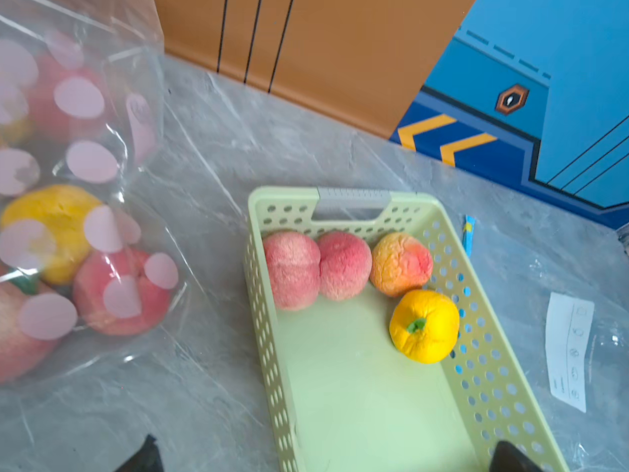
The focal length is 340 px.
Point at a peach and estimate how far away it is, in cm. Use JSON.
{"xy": [401, 270], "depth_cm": 33.4}
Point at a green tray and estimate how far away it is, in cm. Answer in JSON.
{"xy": [388, 429], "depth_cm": 30.7}
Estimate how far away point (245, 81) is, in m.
0.481
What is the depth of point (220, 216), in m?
0.344
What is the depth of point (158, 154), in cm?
35.2
